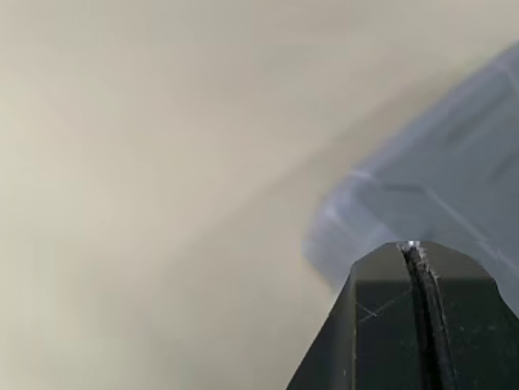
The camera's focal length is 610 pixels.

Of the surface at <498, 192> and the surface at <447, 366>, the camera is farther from the surface at <498, 192>.
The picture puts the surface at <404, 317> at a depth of 6.8 centimeters.
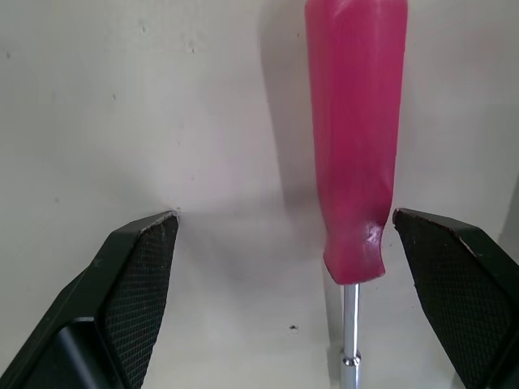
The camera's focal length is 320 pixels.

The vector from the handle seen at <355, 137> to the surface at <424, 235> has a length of 3.2 centimeters.
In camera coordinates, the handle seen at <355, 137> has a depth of 7.9 centimeters.
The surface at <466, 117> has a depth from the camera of 9.5 centimeters.
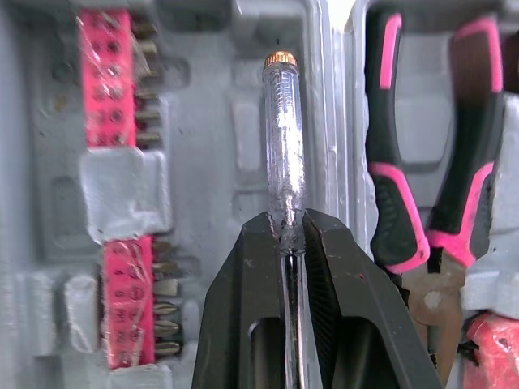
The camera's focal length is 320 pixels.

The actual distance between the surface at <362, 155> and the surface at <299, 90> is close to 3.3 centimeters.
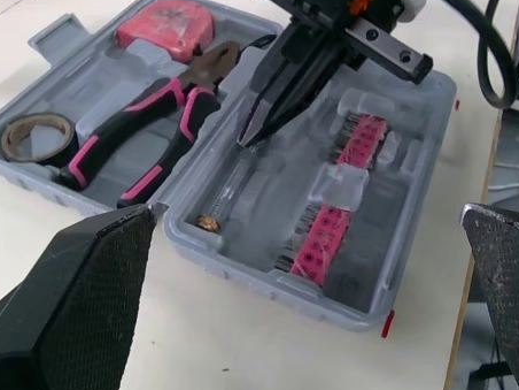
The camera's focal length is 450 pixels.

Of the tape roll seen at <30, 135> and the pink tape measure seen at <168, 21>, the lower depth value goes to the tape roll.
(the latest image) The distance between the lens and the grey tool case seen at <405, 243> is 23.0 centimeters.
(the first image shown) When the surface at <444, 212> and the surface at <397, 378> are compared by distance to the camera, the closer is the surface at <397, 378>.
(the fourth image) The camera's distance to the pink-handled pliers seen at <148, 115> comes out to 28.2 centimeters.
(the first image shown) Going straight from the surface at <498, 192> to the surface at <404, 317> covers 20.2 centimeters.
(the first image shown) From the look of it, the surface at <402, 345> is 6.3 centimeters from the camera.
